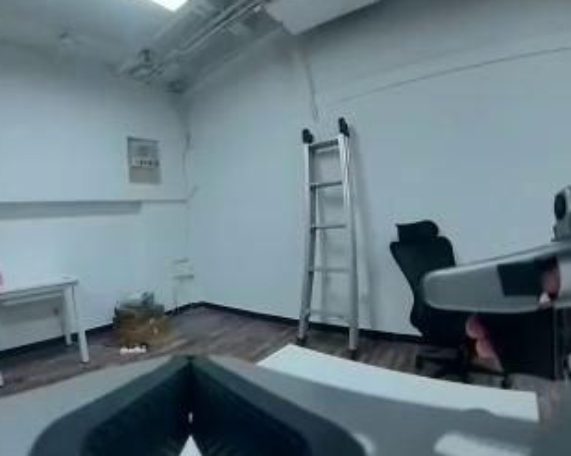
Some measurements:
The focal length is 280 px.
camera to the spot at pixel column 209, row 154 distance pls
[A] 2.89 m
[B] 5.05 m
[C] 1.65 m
A
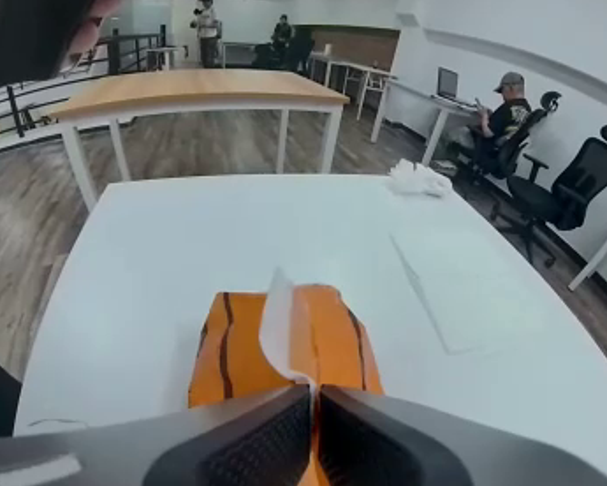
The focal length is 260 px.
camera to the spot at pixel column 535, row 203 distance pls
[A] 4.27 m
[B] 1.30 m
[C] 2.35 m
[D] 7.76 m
B
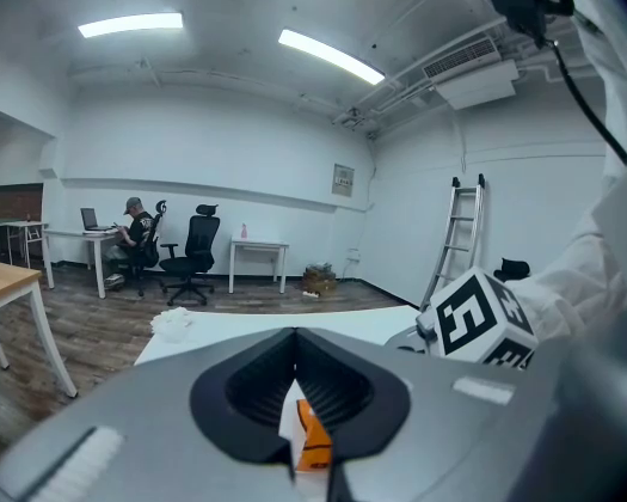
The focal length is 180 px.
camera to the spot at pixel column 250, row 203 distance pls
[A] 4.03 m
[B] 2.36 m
B
